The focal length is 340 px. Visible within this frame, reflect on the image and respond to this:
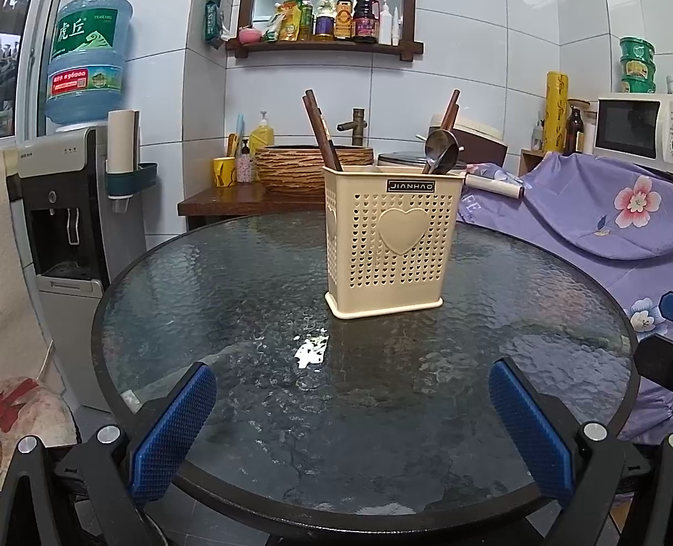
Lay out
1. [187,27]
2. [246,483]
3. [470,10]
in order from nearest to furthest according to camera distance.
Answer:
[246,483] < [187,27] < [470,10]

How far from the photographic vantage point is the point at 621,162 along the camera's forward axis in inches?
29.19

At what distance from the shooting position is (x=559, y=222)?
0.806 metres

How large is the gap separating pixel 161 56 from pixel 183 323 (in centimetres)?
93.7

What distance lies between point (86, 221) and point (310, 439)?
864 mm

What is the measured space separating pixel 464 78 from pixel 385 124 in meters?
0.411

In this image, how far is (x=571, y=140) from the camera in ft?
3.159

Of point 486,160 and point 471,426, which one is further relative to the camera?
point 486,160

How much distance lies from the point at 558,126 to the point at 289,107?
110.2 centimetres

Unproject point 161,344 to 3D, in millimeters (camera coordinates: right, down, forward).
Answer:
(-180, 73, 310)

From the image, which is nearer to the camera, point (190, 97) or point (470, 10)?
point (190, 97)

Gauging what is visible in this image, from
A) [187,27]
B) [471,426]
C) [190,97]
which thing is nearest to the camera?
[471,426]

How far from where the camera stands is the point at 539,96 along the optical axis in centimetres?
118.5

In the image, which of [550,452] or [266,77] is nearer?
[550,452]

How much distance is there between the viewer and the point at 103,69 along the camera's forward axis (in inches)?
25.77

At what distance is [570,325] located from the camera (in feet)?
1.149

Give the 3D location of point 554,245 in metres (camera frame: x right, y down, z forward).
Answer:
(0.584, -0.071, 0.779)

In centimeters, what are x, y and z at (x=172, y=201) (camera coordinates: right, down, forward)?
(-53.1, -22.5, 98.8)

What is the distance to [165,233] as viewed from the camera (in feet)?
3.376

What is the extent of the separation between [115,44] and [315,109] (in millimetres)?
846

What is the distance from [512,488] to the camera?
0.545ft

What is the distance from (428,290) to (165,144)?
936 mm

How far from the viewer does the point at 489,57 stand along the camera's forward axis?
1.136m
